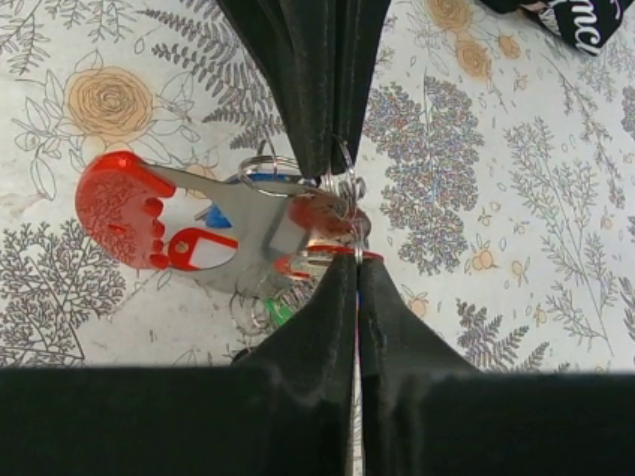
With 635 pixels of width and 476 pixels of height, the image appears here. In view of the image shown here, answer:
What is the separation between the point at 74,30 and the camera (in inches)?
11.35

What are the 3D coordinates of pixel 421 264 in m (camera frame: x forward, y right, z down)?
(0.335, 0.060, 0.015)

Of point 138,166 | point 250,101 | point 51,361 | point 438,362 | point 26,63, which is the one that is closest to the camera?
point 438,362

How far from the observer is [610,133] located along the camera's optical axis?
42.8cm

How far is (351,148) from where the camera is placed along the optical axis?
0.499ft

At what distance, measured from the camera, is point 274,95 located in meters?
0.161

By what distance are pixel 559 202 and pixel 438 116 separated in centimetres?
10.7

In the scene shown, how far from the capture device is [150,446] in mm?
33

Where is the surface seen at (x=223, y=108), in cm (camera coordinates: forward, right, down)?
(31.0, -4.9, -6.9)

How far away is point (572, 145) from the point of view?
0.408 m

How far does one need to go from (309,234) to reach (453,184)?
21.2cm

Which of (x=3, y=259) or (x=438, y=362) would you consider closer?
(x=438, y=362)

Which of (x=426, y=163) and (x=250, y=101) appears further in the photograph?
(x=426, y=163)

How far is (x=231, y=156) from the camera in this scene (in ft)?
0.999

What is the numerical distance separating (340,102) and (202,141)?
173 mm

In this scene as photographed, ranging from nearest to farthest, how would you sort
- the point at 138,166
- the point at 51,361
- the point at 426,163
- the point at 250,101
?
the point at 138,166 < the point at 51,361 < the point at 250,101 < the point at 426,163

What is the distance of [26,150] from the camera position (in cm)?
26.8

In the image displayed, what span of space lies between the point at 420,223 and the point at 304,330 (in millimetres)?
253

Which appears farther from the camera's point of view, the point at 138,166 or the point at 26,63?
the point at 26,63

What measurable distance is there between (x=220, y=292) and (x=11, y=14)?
6.47 inches

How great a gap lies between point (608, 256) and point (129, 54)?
0.331m

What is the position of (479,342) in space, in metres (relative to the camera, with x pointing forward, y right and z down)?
(0.338, 0.094, 0.060)

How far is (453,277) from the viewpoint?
13.44 inches
